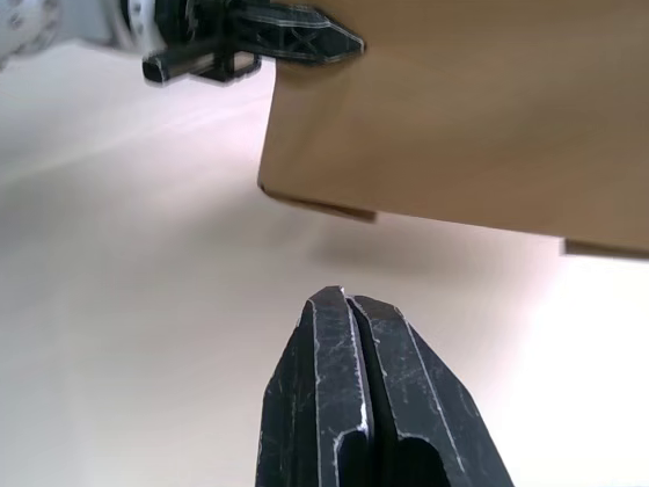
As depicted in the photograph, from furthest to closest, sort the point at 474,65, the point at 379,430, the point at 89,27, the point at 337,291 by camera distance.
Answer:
1. the point at 89,27
2. the point at 474,65
3. the point at 337,291
4. the point at 379,430

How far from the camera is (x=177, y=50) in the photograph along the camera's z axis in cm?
20.7

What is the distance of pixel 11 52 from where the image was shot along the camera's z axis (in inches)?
9.41

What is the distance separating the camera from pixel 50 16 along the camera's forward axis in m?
0.23

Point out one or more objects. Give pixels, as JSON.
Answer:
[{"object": "paper bag", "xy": [490, 91]}]

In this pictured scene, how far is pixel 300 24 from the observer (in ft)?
0.66

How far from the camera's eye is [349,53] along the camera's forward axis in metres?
0.20

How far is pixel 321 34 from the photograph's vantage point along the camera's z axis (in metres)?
0.20

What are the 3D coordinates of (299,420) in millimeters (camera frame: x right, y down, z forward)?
(-3, 23, 60)

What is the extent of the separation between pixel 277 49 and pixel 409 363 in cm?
18.1

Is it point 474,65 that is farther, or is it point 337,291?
point 474,65

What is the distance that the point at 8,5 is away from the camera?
221 millimetres

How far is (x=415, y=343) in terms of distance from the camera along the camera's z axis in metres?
0.07

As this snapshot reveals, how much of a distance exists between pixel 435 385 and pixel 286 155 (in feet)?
0.57

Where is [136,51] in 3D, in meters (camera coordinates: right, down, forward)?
(-0.100, -0.102, 0.240)

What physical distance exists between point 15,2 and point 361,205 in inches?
7.82

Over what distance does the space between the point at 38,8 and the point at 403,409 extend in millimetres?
270

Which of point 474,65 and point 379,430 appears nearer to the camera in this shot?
point 379,430
